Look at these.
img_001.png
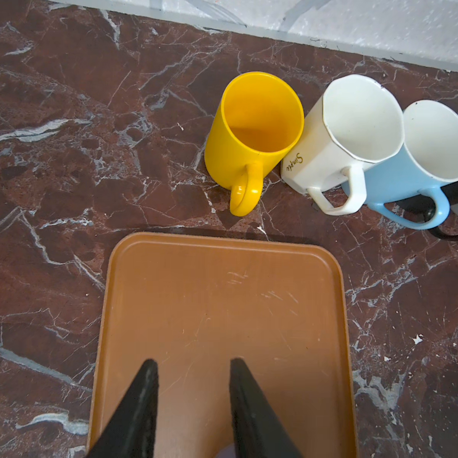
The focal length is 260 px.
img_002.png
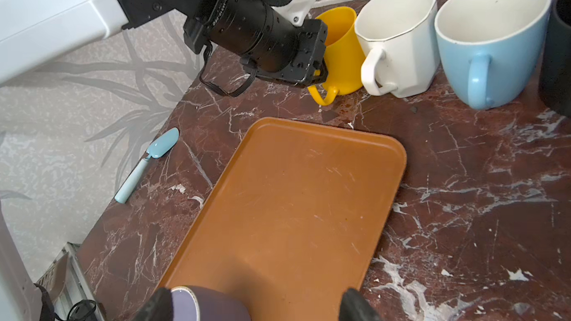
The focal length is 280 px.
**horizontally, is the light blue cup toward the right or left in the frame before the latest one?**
right

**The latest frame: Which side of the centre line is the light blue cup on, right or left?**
right

